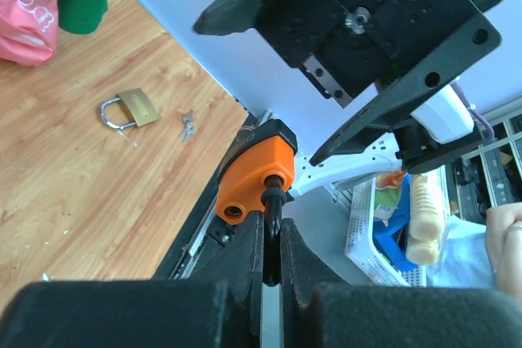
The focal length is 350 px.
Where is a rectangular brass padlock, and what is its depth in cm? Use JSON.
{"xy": [140, 111], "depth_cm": 61.2}
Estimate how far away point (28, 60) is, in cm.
46.1
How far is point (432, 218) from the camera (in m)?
0.815
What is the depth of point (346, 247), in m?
0.912
